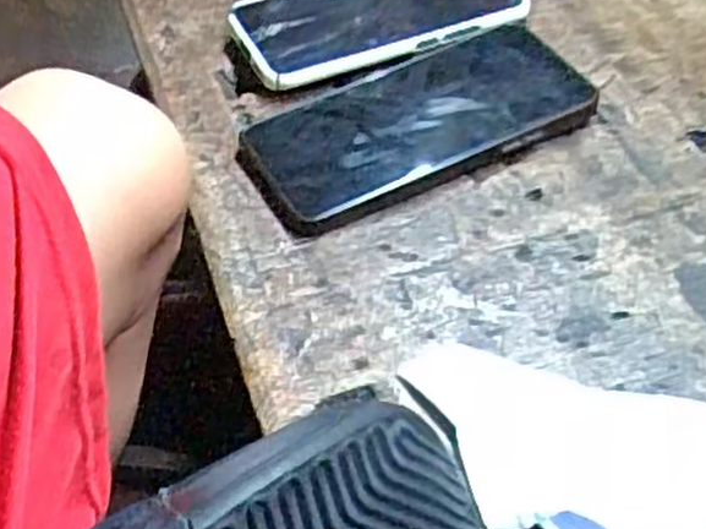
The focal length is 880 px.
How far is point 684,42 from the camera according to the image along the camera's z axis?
52.5cm

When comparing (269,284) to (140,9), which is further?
(140,9)

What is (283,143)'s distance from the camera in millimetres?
448

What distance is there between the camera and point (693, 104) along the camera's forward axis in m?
0.483

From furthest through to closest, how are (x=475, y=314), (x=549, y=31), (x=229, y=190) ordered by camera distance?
(x=549, y=31)
(x=229, y=190)
(x=475, y=314)

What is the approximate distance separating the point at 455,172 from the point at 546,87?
0.073m

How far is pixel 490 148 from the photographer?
0.447 meters

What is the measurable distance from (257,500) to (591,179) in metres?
0.278

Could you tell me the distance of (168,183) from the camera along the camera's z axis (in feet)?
1.335

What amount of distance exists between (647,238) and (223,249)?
0.196 metres

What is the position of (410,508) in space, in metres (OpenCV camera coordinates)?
(0.017, 0.073, 0.259)

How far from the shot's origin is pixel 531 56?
488 mm

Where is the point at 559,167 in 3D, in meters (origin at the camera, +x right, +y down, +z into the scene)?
(0.101, -0.047, 0.446)

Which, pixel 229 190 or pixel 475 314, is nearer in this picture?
pixel 475 314

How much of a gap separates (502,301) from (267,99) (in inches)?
6.97

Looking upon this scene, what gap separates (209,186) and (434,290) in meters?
0.126

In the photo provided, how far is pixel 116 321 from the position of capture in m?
0.429

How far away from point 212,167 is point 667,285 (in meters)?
0.223

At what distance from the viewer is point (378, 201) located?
0.425 metres

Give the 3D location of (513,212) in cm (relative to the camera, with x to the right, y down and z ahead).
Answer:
(7.5, -2.4, 42.7)

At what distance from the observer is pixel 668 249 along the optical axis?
1.351 feet

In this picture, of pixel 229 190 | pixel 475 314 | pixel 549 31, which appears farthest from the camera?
pixel 549 31
